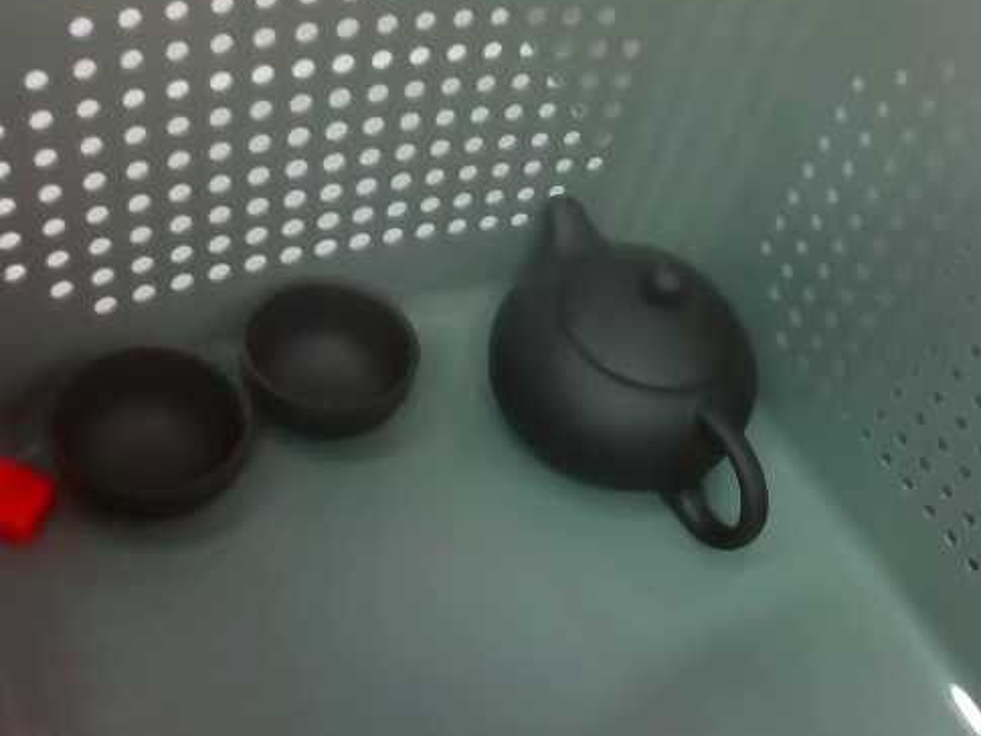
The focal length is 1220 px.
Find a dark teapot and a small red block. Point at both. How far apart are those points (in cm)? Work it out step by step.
Dark teapot: at (621, 360), depth ≈ 33.8 cm
Small red block: at (29, 492), depth ≈ 30.4 cm
Difference across the image ≈ 14.9 cm
Depth difference = 33.8 − 30.4 = 3.4 cm
Distance = √(difference across the image² + depth difference²) = √(14.9² + 3.4²) = 15.3 cm
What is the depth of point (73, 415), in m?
0.311
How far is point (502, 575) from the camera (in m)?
0.340
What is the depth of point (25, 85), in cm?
25.7
